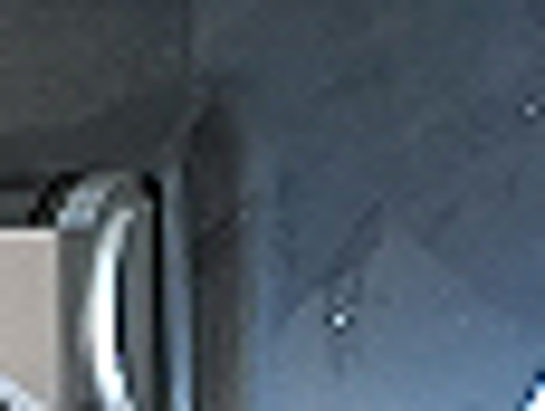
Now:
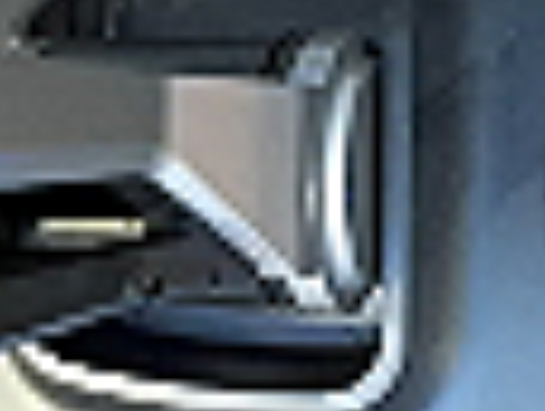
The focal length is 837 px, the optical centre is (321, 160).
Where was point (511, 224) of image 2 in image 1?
[292, 349]
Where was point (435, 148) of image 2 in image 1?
[220, 279]
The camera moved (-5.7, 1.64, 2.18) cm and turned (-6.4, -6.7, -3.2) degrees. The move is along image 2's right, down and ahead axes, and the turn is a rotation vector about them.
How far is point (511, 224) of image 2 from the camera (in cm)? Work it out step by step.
In image 1: (292, 349)
Lens distortion: small
Corrected for the turn = (292, 349) rotated by (6.4, 6.7, 3.2) degrees = (382, 254)
Disparity in x = 382 − 511 = -129 px
Pixels from centre = 382 − 321 = 61 px
Depth = (focal length × move right − pixels from centre × move ahead) / disparity = (837 × (-5.7) − 61 × 2.18) / (-129) = (-4770.9 − 132.98) / (-129) = -4903.88 / (-129) = 38.0 cm
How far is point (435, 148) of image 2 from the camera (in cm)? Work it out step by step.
In image 1: (220, 279)
Lens distortion: small
Corrected for the turn = (220, 279) rotated by (6.4, 6.7, 3.2) degrees = (315, 181)
Disparity in x = 315 − 435 = -120 px
Pixels from centre = 315 − 321 = -6 px
Depth = (focal length × move right − pixels from centre × move ahead) / disparity = (837 × (-5.7) − (-6) × 2.18) / (-120) = (-4770.9 − (-13.08)) / (-120) = -4757.82 / (-120) = 39.6 cm
